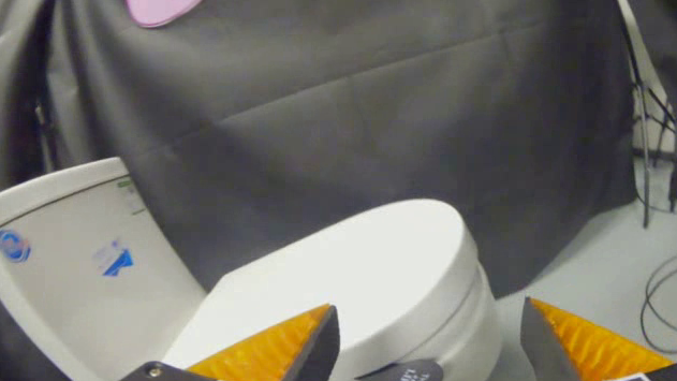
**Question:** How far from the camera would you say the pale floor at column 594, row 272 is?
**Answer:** 73.2 centimeters

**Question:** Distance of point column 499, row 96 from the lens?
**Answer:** 68.3 centimeters

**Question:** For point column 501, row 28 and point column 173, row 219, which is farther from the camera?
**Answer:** Point column 173, row 219

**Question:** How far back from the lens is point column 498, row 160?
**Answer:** 72.6 centimeters

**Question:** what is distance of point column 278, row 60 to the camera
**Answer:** 73.4 centimeters

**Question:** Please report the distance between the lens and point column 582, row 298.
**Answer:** 67.7 centimeters

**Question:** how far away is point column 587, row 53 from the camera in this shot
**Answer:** 64.3 centimeters

